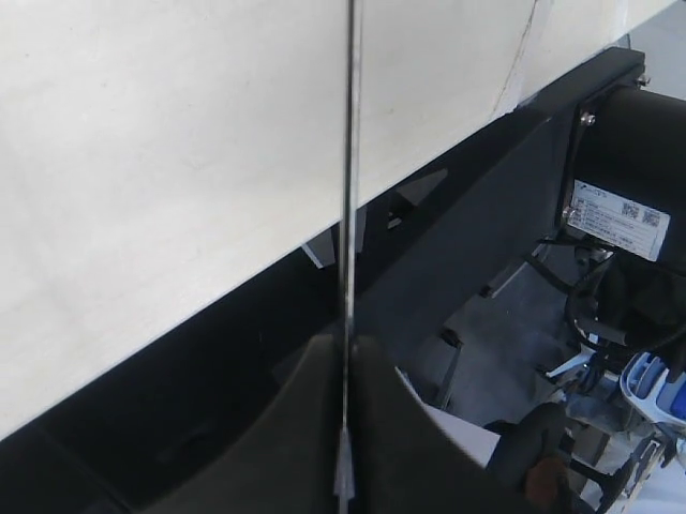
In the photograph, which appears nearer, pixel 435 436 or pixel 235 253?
pixel 435 436

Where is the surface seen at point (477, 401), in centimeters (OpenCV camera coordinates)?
(66.2, 81.8, 257.6)

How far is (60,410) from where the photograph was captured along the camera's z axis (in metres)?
0.282

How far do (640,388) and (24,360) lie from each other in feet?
10.268

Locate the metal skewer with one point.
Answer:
[346,268]

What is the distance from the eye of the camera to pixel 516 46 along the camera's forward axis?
0.929ft

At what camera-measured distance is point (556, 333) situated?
3059 mm

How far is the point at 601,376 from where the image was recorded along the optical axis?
3132mm

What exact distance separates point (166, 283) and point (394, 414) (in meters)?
0.126

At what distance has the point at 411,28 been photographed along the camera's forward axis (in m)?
0.223

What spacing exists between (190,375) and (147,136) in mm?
192

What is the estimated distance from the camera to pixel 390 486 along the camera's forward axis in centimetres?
6.3

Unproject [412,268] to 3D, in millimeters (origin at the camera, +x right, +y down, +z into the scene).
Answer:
(49, 25, 367)

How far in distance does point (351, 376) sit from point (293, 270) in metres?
0.317

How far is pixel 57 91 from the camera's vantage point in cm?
14.1

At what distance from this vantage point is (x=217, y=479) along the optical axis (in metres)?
0.064

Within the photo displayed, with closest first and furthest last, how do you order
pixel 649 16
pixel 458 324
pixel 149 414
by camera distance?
pixel 149 414
pixel 649 16
pixel 458 324

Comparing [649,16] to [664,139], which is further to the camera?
[649,16]
